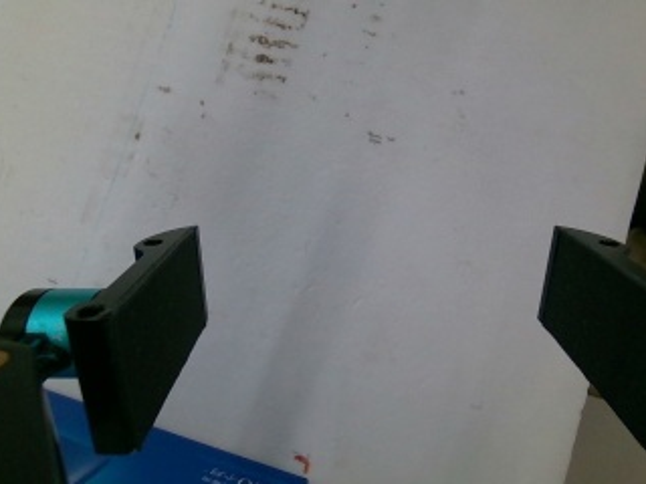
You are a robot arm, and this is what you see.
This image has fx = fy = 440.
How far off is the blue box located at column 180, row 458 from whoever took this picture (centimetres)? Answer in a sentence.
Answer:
Looking through the camera, the blue box located at column 180, row 458 is about 23.2 centimetres away.
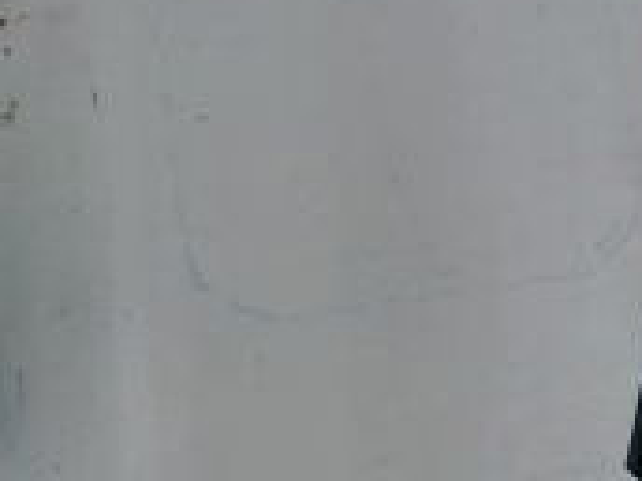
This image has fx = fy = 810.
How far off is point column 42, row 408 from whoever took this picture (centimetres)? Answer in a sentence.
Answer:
Looking through the camera, point column 42, row 408 is about 27.0 centimetres away.
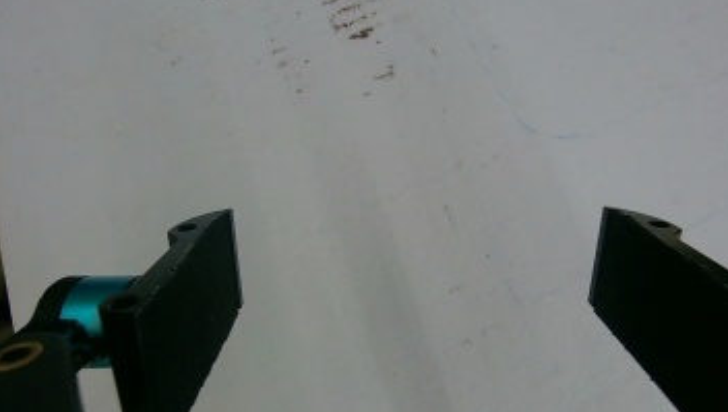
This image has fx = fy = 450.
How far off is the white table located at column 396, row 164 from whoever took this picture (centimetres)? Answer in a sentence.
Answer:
Looking through the camera, the white table located at column 396, row 164 is about 26.4 centimetres away.
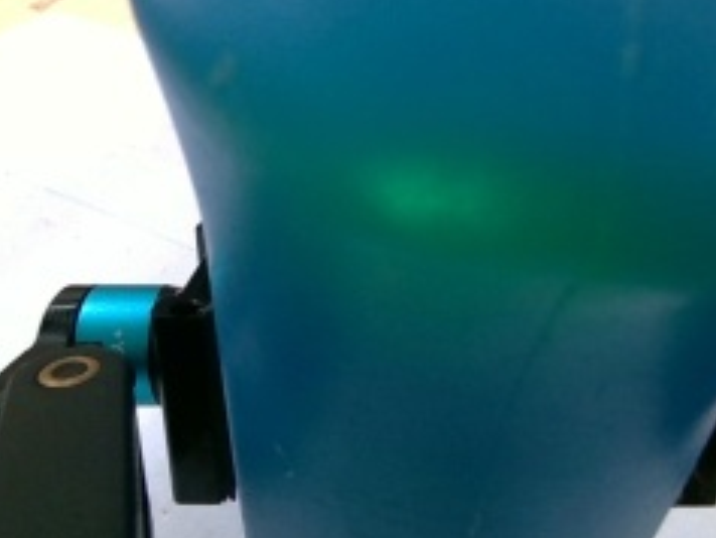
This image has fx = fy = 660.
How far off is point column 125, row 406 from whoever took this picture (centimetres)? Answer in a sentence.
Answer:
Looking through the camera, point column 125, row 406 is about 6.7 centimetres away.
